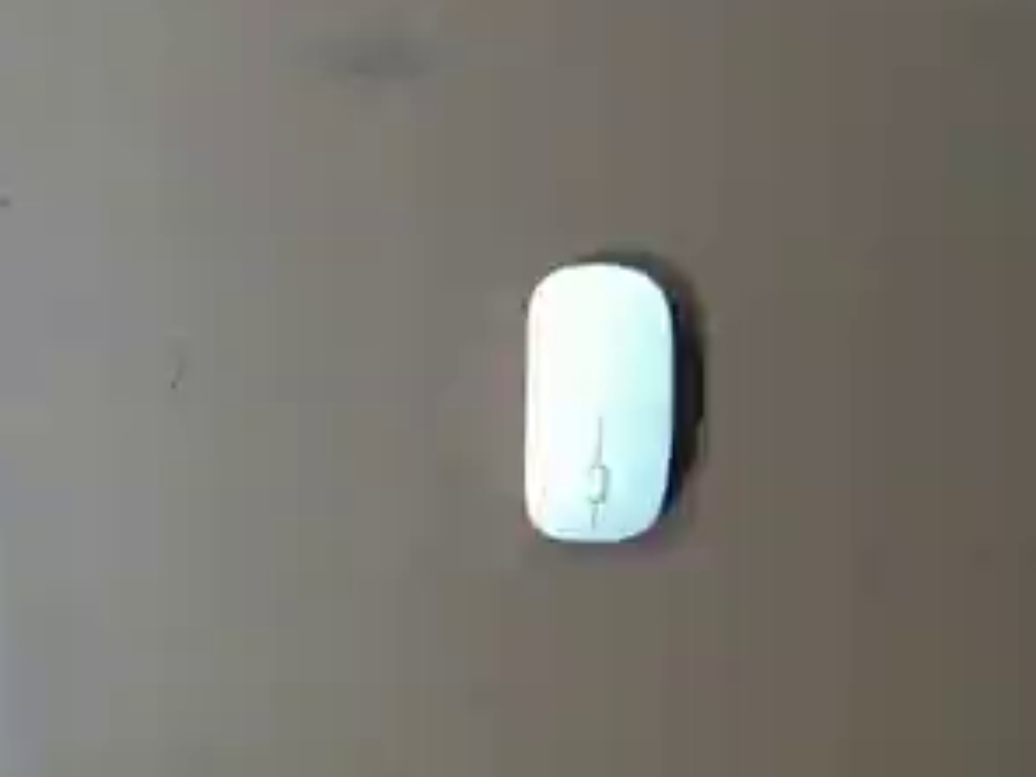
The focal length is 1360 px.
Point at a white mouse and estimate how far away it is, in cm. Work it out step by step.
Pixel: (600, 320)
Edges: (600, 264), (600, 540)
Size in pixels = 540 - 264 = 276 px
Physical size ~ 11.1 cm
Depth = focal length * physical size / size in pixels = 1360 * 11.1 / 276 = 54.7 cm
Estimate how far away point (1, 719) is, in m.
0.581
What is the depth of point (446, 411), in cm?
56.0
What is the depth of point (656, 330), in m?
0.535
